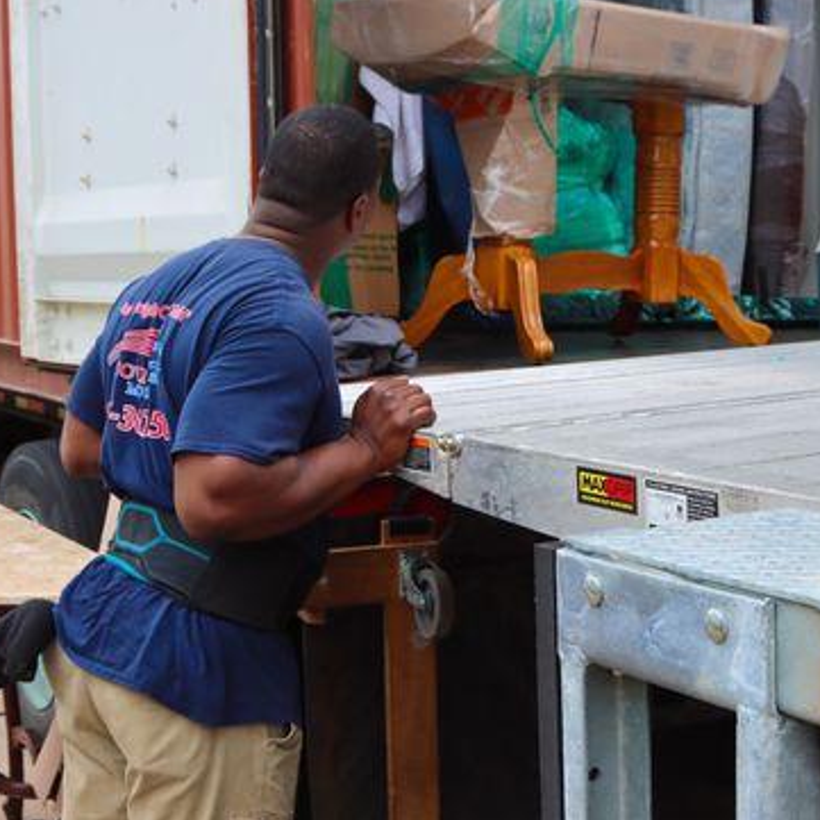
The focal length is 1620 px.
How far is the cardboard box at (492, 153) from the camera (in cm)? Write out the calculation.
Edge pixels: (501, 86), (501, 239)
Real size ~ 35.0 cm
Size in pixels = 239 - 86 = 153 px
Distance = focal length * real size / size in pixels = 1620 * 35.0 / 153 = 370.6 cm
